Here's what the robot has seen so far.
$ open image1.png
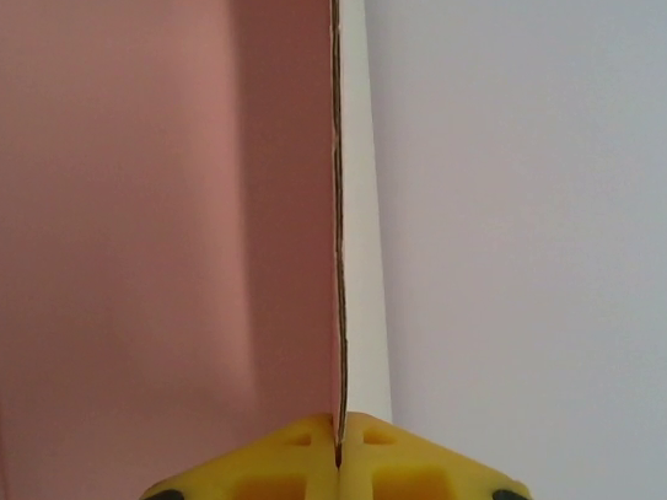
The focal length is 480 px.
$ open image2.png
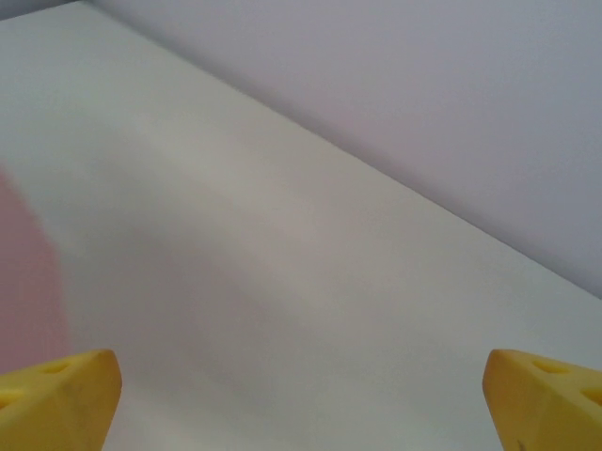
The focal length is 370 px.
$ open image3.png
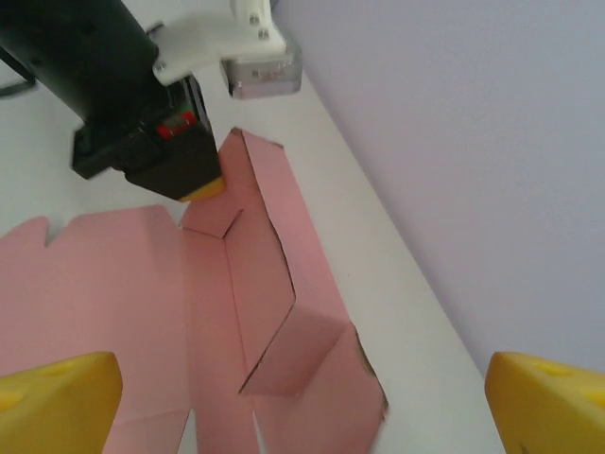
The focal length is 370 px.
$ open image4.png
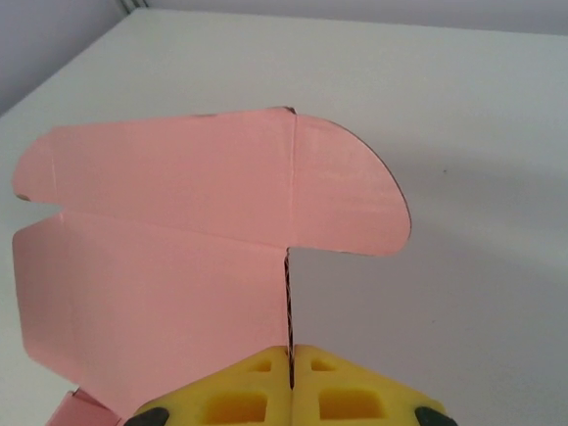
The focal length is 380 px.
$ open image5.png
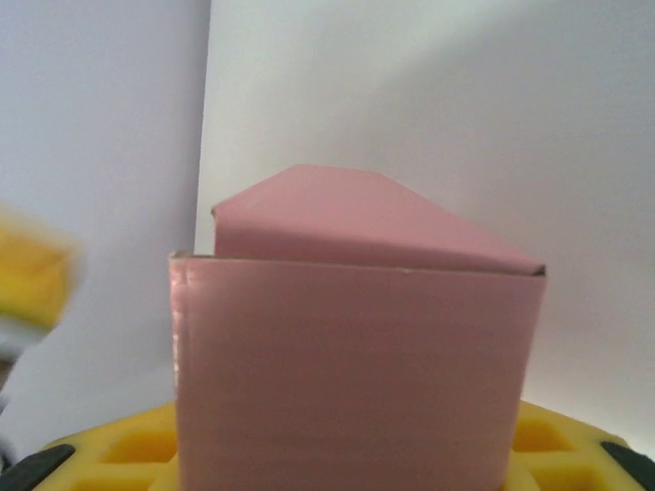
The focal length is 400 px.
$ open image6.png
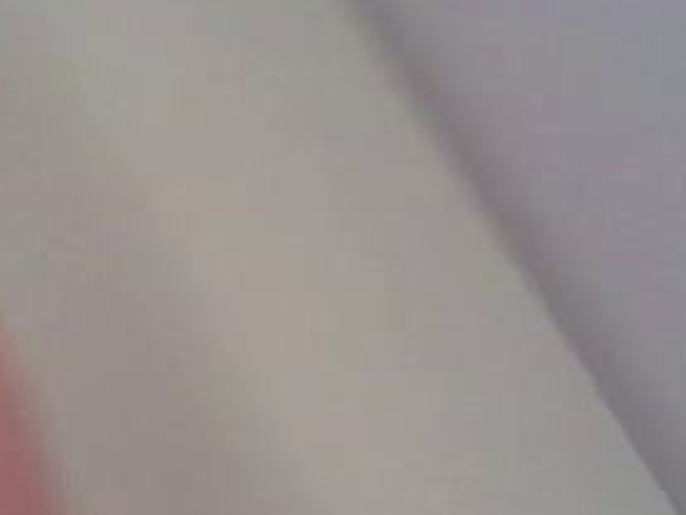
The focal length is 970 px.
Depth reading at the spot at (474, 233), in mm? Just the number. 533
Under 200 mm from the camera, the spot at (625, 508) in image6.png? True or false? False.
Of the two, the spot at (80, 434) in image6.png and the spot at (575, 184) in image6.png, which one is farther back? spot at (575, 184) in image6.png
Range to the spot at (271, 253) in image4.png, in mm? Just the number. 104
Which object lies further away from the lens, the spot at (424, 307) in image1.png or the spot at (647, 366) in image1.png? spot at (424, 307) in image1.png
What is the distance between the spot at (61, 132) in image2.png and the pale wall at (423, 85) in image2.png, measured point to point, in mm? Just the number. 497
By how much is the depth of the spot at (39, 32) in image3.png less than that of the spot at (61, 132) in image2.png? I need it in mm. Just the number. 344
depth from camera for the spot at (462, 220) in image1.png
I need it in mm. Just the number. 491
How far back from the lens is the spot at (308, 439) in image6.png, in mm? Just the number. 373
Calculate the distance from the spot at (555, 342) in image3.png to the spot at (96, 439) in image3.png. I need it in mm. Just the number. 625
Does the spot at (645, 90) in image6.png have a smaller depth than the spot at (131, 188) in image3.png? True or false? False.
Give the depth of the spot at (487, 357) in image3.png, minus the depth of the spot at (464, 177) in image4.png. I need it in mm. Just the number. 352
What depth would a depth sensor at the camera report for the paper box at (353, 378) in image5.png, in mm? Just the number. 50
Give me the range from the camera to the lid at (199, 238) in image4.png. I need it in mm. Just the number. 116
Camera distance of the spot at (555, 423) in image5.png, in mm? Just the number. 69
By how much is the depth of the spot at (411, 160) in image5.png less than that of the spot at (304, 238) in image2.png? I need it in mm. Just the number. 260
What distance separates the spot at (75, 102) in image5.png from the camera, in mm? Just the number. 588
